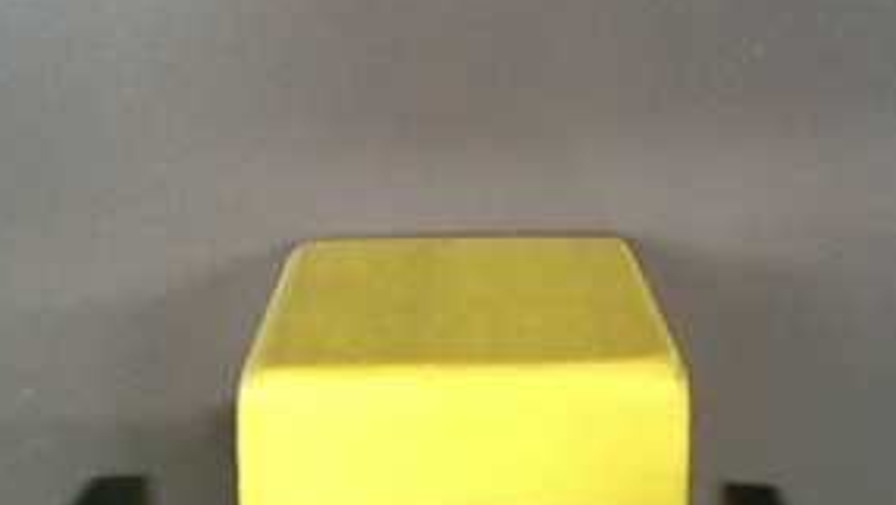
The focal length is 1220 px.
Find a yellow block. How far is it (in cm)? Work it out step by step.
Location: (465, 409)
Opposite edges: (239, 504), (684, 495)
Apparent size = sqrt((684 - 239)^2 + (504 - 495)^2) = 445 px
Physical size: about 4.9 cm
Depth = focal length * physical size / apparent size = 1220 * 4.9 / 445 = 13.4 cm
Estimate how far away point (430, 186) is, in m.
0.177
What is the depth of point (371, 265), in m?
0.166
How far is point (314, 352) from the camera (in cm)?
13.7
